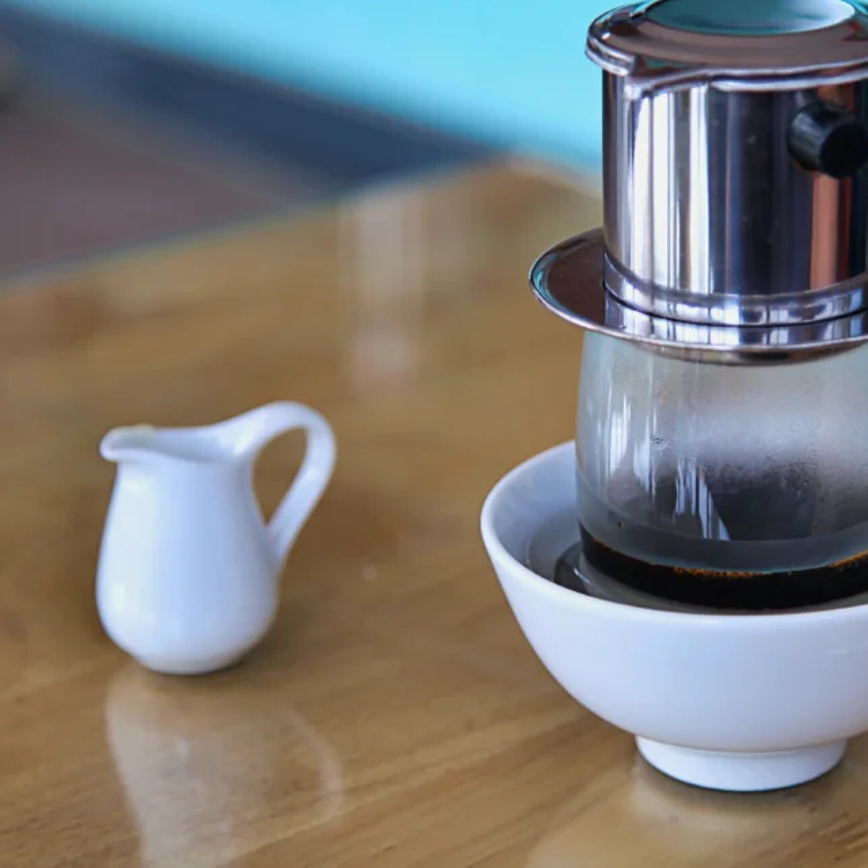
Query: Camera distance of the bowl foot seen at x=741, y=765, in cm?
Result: 57.7 cm
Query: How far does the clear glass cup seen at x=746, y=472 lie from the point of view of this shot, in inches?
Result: 21.8 in
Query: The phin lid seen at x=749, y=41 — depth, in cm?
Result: 51.6 cm
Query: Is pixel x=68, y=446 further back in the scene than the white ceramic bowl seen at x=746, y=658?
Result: yes
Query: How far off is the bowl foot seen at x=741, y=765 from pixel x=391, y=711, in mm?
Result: 95 mm
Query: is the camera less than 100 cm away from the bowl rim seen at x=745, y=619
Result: yes
